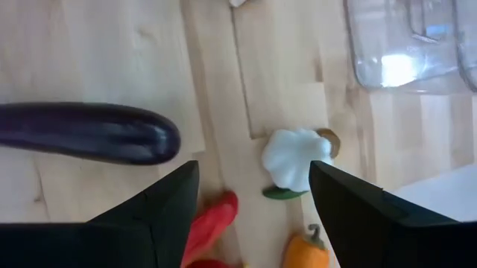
Suppose the small red pepper located at 209,225 and the garlic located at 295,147 swapped positions. From the camera's view, which side of the garlic would the small red pepper located at 209,225 sit on, left or right? Right.
Trimming the picture strip by strip from its top, does the garlic survive longer than the small red pepper located at 209,225? No.
If some code reports x(the small red pepper located at 209,225) > x(the garlic) for this photo, which way across the image, left or right, does its x-axis run? Left.
If you crop this photo from the top edge downward, is the small red pepper located at 209,225 the last of the two to be cut away, compared with the garlic? Yes.
